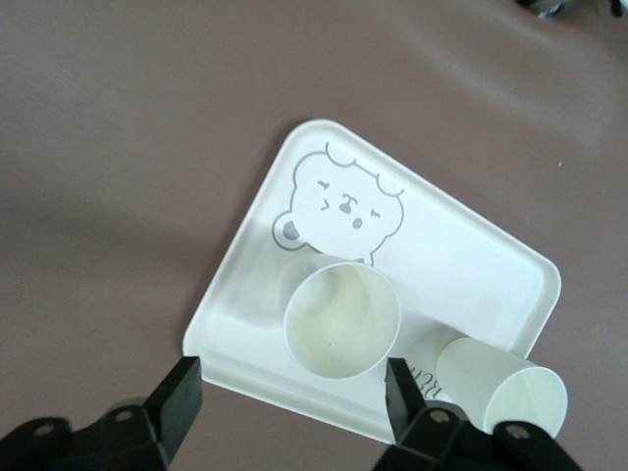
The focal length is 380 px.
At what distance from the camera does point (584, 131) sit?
0.37 m

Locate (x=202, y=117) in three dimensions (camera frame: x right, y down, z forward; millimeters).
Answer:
(-82, -88, 272)

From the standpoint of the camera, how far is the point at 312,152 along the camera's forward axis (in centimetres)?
29.3

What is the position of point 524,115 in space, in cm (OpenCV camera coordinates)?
(19.0, -11.4, 34.5)

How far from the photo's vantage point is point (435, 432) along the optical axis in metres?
0.10

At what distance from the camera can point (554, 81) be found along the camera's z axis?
1.144 feet

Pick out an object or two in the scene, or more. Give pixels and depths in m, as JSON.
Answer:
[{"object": "white cup", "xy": [341, 320], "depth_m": 0.306}]

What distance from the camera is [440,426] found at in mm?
104

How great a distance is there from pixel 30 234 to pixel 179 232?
0.10m

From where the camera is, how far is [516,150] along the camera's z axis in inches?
13.73

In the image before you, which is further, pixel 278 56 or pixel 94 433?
pixel 278 56

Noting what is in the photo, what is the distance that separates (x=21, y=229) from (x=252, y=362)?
0.19 metres

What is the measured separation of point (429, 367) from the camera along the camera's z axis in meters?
0.36

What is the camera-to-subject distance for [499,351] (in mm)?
323

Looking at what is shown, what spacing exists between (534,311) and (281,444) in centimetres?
27.5

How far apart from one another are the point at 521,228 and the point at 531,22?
184 mm

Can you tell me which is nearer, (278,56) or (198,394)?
(198,394)

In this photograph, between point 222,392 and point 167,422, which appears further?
point 222,392
